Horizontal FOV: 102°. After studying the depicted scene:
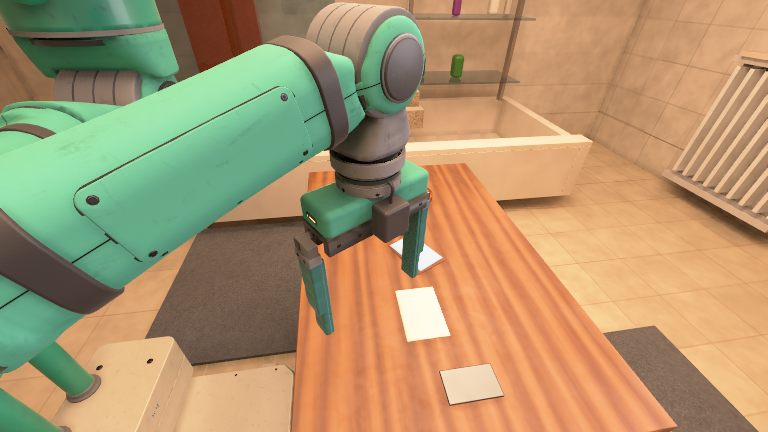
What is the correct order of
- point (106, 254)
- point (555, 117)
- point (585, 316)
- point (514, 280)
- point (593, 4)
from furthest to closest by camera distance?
point (555, 117) → point (593, 4) → point (514, 280) → point (585, 316) → point (106, 254)

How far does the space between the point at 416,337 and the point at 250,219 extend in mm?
1758

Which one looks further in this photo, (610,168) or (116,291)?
(610,168)

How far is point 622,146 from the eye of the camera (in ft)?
10.686

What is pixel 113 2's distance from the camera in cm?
34.3

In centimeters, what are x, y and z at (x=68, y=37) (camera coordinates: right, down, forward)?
(-33.6, -19.0, 33.3)

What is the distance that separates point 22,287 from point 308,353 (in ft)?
1.735

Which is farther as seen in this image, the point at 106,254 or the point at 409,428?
the point at 409,428

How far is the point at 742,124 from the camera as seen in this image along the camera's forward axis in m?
2.157

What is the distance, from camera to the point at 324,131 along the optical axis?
0.669ft

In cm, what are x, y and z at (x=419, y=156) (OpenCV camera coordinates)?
(22.8, -38.2, 200.7)

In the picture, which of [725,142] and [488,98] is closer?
[725,142]

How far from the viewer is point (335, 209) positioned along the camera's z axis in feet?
0.884

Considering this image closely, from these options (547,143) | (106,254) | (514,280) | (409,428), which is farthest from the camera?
(547,143)

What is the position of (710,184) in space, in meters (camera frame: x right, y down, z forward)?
(2.437, -0.235, 2.335)

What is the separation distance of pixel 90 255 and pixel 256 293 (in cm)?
172.2

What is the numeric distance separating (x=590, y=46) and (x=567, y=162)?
1709 millimetres

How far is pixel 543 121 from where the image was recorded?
256.5 cm

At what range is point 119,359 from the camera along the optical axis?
3.262 ft

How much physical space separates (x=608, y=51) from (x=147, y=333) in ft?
14.311

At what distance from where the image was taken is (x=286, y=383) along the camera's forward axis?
1.136 metres

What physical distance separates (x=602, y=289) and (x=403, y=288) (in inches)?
64.69

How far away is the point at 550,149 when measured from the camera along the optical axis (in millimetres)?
2134
